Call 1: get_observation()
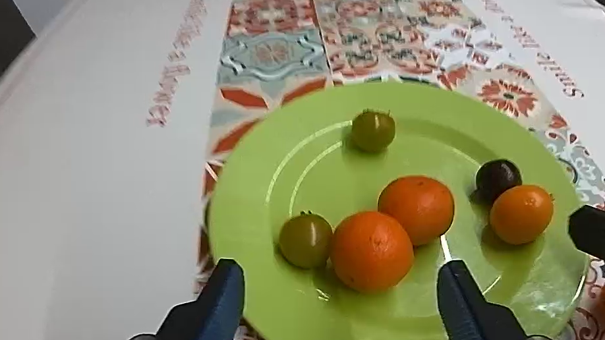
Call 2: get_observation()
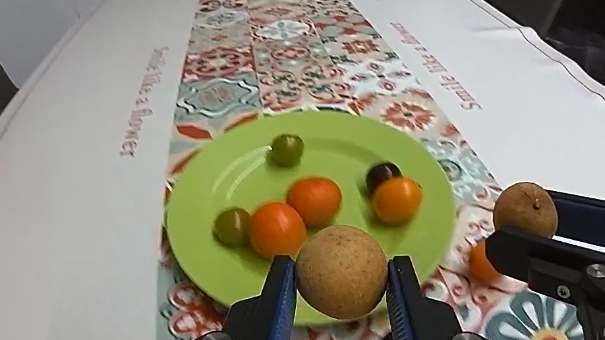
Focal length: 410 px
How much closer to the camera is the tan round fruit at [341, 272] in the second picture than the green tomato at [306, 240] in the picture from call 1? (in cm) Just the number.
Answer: 8.6
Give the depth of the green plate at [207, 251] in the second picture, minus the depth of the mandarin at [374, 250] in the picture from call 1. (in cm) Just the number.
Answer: 8.9
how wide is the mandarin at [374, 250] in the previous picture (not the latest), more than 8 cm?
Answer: No
